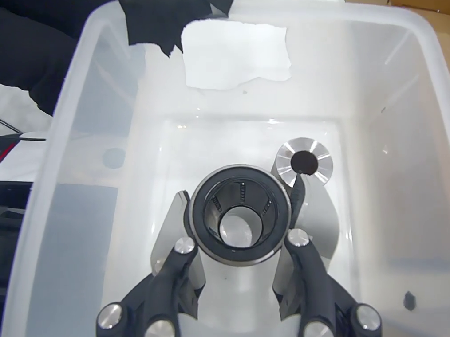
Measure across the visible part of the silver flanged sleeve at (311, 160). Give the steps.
Actual span ≈ 3.9 cm
Edges: (274, 164), (332, 158)
Apparent span = √((332 − 274)² + (164 − 158)²) = 58 px
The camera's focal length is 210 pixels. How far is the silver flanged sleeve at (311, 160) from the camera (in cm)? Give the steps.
Depth = focal length × actual span / apparent span = 210 × 3.9 / 58 = 14.1 cm
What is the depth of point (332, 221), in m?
0.100
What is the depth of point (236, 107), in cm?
19.3
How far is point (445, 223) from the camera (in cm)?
9.5
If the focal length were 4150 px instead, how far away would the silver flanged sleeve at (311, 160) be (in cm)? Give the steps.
Depth = focal length × actual span / apparent span = 4150 × 3.9 / 58 = 279.1 cm
